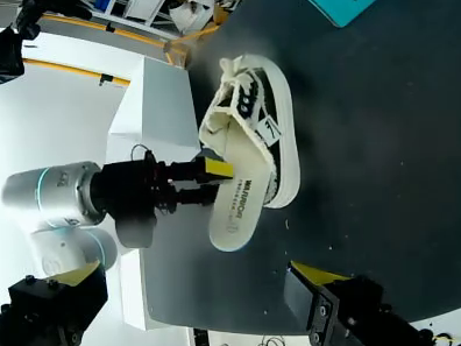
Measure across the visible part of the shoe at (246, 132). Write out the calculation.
True size ≈ 13.3 cm
Edges: (200, 138), (293, 127)
Apparent size = √((293 - 200)² + (138 - 127)²) = 94 px
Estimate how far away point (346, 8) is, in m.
0.23
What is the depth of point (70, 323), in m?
0.07
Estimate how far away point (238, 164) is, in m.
0.33
